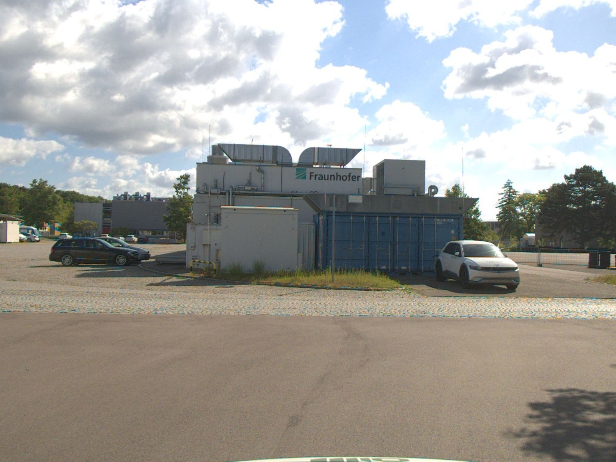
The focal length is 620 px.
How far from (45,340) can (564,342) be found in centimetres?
794

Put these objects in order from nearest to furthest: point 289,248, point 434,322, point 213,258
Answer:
point 434,322, point 289,248, point 213,258

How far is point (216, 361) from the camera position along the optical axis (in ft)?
24.9

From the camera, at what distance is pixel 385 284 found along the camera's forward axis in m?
21.0

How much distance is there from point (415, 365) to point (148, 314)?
668 cm

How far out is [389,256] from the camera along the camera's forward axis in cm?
2629

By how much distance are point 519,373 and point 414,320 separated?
5032 mm

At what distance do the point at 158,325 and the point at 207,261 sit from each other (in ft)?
46.5

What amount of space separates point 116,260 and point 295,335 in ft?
83.1

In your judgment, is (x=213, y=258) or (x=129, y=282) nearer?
(x=129, y=282)

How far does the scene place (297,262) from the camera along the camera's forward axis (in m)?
25.4

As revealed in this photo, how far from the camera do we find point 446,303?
1606cm

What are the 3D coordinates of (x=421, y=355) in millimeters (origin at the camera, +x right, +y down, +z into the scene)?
(1520, 1582, 8290)

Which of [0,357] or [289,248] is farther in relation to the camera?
[289,248]

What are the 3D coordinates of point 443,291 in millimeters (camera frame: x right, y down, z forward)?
(4447, 1905, 20329)

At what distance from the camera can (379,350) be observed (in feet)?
28.4

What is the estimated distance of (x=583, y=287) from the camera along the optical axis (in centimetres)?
2253

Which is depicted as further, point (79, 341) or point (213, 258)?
point (213, 258)

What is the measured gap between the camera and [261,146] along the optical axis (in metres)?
32.4

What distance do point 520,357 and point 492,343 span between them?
1.28 meters

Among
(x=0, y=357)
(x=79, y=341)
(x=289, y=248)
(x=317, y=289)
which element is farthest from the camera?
(x=289, y=248)

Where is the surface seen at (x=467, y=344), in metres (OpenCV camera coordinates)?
(2.42, 1.64, 9.34)

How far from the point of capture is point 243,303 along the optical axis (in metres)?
15.6
